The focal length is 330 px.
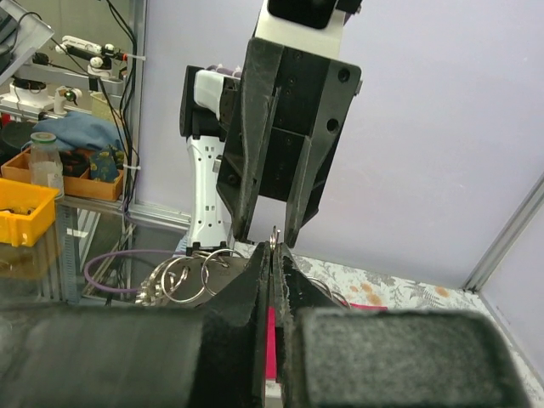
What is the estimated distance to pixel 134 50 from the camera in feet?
2.291

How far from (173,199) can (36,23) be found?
46.5cm

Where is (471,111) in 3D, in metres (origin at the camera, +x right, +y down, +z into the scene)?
(0.455, -0.223, 0.763)

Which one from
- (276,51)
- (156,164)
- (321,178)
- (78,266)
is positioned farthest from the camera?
(156,164)

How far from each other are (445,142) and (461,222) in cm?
24.7

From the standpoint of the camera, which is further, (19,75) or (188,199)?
(188,199)

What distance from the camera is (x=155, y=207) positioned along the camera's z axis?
89.5 cm

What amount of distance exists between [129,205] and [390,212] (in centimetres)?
69.6

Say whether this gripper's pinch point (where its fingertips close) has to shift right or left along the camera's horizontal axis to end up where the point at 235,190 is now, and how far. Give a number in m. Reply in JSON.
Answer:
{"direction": "left", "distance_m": 0.026}

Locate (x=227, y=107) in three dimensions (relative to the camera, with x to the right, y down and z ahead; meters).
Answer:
(-0.051, -0.107, 0.355)

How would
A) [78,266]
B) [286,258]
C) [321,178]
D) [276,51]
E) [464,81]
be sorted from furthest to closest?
[464,81] → [78,266] → [321,178] → [276,51] → [286,258]

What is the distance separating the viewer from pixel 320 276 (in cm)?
83.1

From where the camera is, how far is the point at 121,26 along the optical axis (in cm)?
69.1

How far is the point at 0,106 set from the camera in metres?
1.152

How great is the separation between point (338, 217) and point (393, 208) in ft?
0.487

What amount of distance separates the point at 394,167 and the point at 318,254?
32.4 cm

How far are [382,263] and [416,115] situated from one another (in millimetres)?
436

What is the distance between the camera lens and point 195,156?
56.8cm

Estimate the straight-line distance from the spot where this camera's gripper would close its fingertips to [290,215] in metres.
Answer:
0.032

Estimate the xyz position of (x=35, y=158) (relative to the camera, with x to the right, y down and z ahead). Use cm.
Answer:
(-53.6, -11.0, 73.5)

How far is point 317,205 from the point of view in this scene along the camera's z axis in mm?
228

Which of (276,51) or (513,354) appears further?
(513,354)

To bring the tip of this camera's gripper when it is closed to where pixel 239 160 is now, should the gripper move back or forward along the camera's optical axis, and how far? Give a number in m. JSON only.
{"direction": "forward", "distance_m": 0.074}

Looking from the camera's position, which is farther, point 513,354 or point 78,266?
point 513,354

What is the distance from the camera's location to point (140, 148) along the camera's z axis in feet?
2.691

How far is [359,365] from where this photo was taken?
0.101 feet

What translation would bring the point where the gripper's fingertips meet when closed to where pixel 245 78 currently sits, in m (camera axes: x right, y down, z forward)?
(-0.017, -0.096, 0.048)
